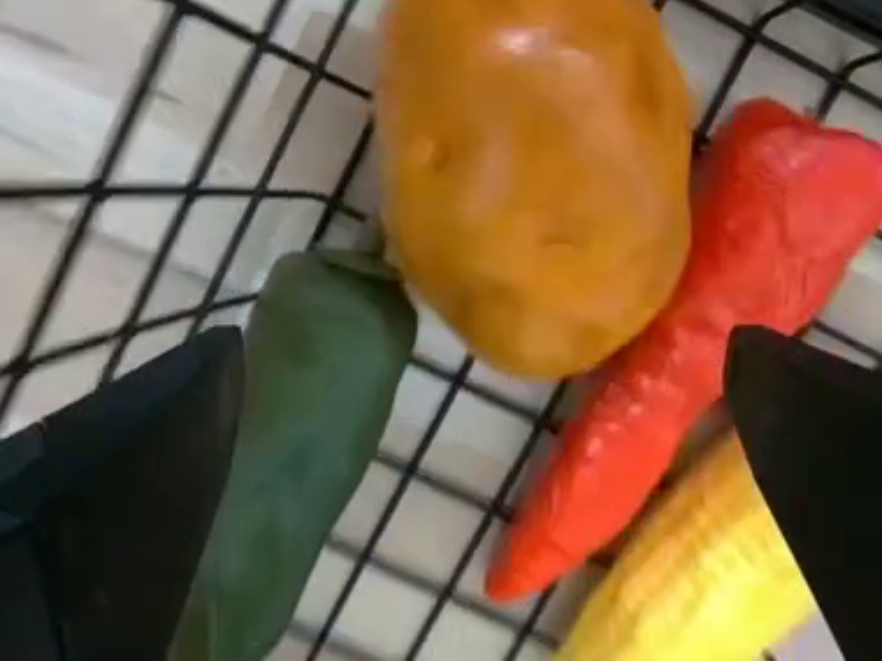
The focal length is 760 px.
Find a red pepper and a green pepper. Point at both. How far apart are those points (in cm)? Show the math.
Red pepper: pixel (794, 182), depth ≈ 16.1 cm
Green pepper: pixel (330, 332), depth ≈ 16.7 cm
Gap across the image ≈ 10.5 cm
Depth gap = 16.7 - 16.1 = 0.6 cm
Total distance = √(gap across the image² + depth gap²) = √(10.5² + 0.6²) = 10.5 cm
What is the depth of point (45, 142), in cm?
19.4
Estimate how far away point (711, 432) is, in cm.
19.0
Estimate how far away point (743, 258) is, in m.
0.164
